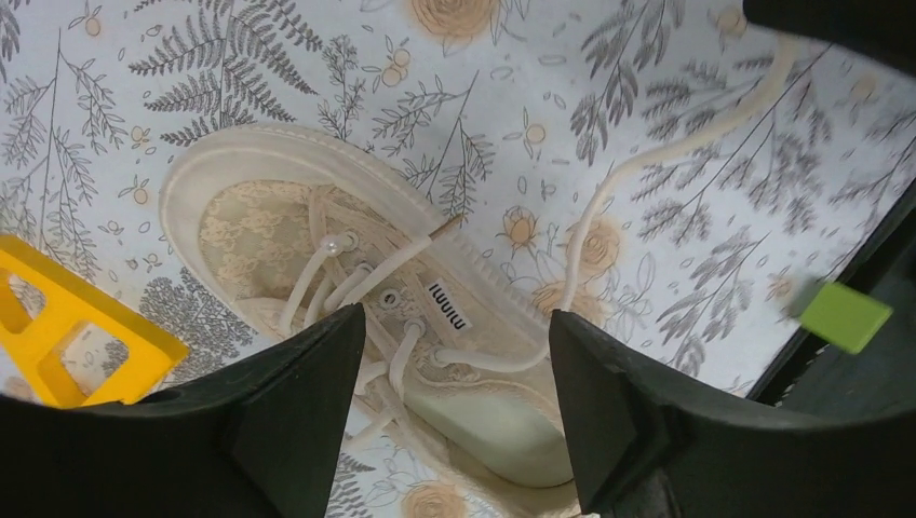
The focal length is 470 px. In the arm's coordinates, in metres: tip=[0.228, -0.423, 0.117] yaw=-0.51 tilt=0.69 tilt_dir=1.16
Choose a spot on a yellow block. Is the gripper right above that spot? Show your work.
Yellow block: pixel (36, 339)
Spot straight below the gripper: (466, 282)
Error right in the image ≈ -0.256 m
Error up in the image ≈ -0.047 m
Image right, in the arm's axes = (cos(yaw), sin(yaw)) = (cos(-0.51), sin(-0.51)) = (0.873, -0.488)
Image up, in the arm's axes = (-sin(yaw), cos(yaw)) = (0.488, 0.873)
Move = error right × image right + error up × image up = -0.256 × (0.873, -0.488) + (-0.047) × (0.488, 0.873) = (-0.246, 0.084) m
Target = tip + move = (0.228, -0.423) + (-0.246, 0.084) = (-0.018, -0.339) m
Distance to move = √((-0.246)² + 0.084²) = 0.260 m
Lined up (within 0.02 m)? 0.260 ≥ 0.02, so no
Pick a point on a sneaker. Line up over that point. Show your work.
Sneaker: pixel (300, 226)
Spot straight below the gripper: (466, 282)
Error right in the image ≈ -0.076 m
Error up in the image ≈ 0.024 m
Image right, in the arm's axes = (cos(yaw), sin(yaw)) = (cos(-0.51), sin(-0.51)) = (0.873, -0.488)
Image up, in the arm's axes = (-sin(yaw), cos(yaw)) = (0.488, 0.873)
Move = error right × image right + error up × image up = -0.076 × (0.873, -0.488) + 0.024 × (0.488, 0.873) = (-0.055, 0.058) m
Target = tip + move = (0.228, -0.423) + (-0.055, 0.058) = (0.173, -0.365) m
Distance to move = √((-0.055)² + 0.058²) = 0.080 m
Lined up before the move (within 0.02 m)? 0.080 ≥ 0.02, so no
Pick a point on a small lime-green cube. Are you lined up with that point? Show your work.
Small lime-green cube: pixel (844, 317)
Spot straight below the gripper: (466, 282)
Error right in the image ≈ 0.177 m
Error up in the image ≈ -0.019 m
Image right, in the arm's axes = (cos(yaw), sin(yaw)) = (cos(-0.51), sin(-0.51)) = (0.873, -0.488)
Image up, in the arm's axes = (-sin(yaw), cos(yaw)) = (0.488, 0.873)
Move = error right × image right + error up × image up = 0.177 × (0.873, -0.488) + (-0.019) × (0.488, 0.873) = (0.145, -0.103) m
Target = tip + move = (0.228, -0.423) + (0.145, -0.103) = (0.373, -0.526) m
Distance to move = √(0.145² + (-0.103)²) = 0.178 m
Lined up (within 0.02 m)? 0.178 ≥ 0.02, so no
